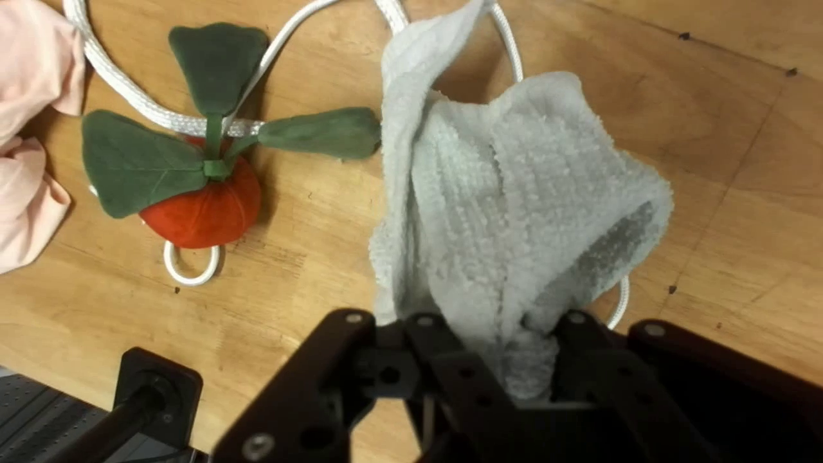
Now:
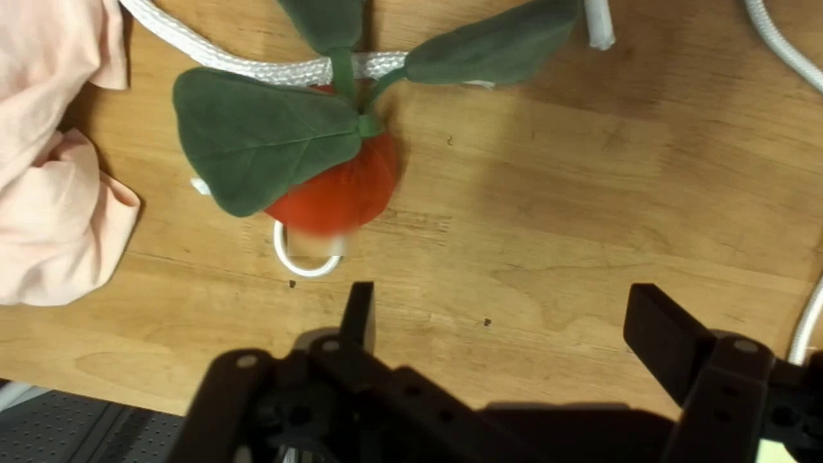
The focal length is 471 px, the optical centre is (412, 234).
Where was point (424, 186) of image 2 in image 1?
[288, 227]
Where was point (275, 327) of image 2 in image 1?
[158, 325]
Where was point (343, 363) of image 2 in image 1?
on the gripper
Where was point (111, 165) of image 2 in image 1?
[56, 170]
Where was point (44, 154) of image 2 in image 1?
[2, 152]
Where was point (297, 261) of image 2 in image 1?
[182, 271]
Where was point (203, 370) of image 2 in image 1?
[95, 354]
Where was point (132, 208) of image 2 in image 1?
[63, 205]
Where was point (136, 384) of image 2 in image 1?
[35, 357]
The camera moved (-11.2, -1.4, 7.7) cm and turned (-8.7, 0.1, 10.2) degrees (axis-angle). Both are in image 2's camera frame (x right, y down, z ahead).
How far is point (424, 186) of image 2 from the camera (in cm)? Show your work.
Same point in image 1: (288, 227)
Lens distortion: small
Corrected for the turn = (288, 227) rotated by (8.7, -0.1, -10.2) degrees = (280, 178)
Shift in x = 280 - 424 = -144 px
Pixels from centre = 280 - 412 = -132 px
Depth = (focal length · move right - pixels from centre · move ahead) / shift = (471 · (-11.2) - (-132) · 7.7) / (-144) = (-5275.2 - (-1016.4)) / (-144) = -4258.8 / (-144) = 29.6 cm
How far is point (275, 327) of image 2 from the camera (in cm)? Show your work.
Same point in image 1: (158, 325)
Lens distortion: small
Corrected for the turn = (158, 325) rotated by (8.7, -0.1, -10.2) degrees = (177, 295)
Shift in x = 177 - 275 = -98 px
Pixels from centre = 177 - 412 = -235 px
Depth = (focal length · move right - pixels from centre · move ahead) / shift = (471 · (-11.2) - (-235) · 7.7) / (-98) = (-5275.2 - (-1809.5)) / (-98) = -3465.7 / (-98) = 35.4 cm
